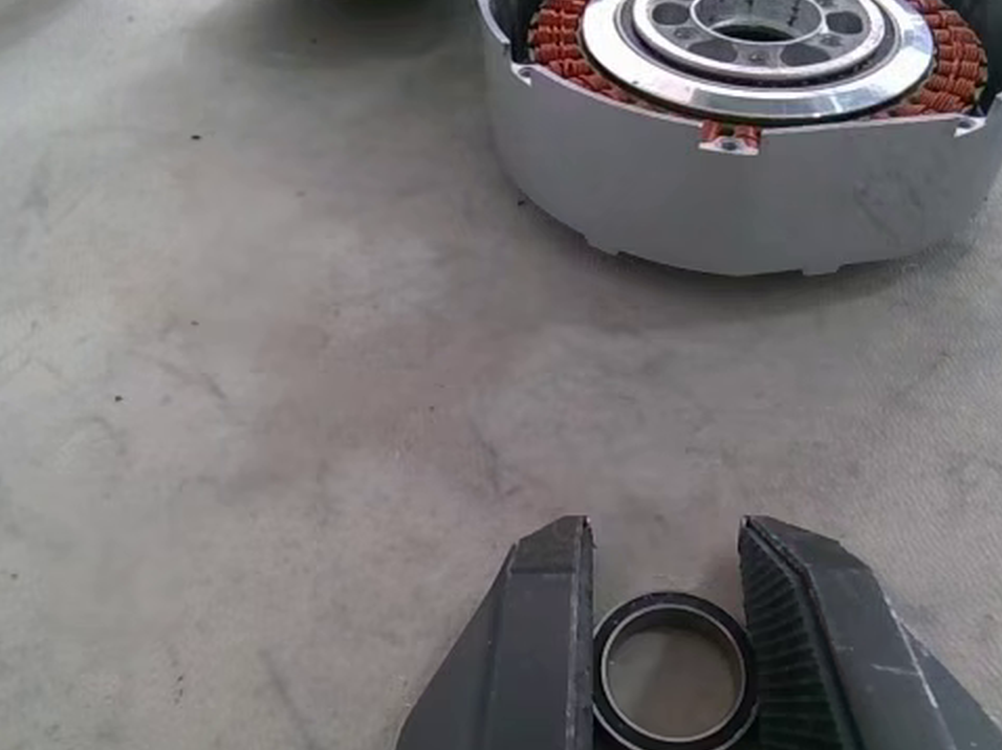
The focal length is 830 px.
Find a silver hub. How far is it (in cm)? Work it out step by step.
Location: (741, 45)
Opposite edges: (585, 47), (933, 47)
Apparent span = 933 - 585 = 348 px
Actual span ≈ 5.9 cm
Depth = focal length × actual span / apparent span = 830 × 5.9 / 348 = 14.1 cm
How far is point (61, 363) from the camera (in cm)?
12.7
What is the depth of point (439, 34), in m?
0.186
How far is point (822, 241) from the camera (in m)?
0.129
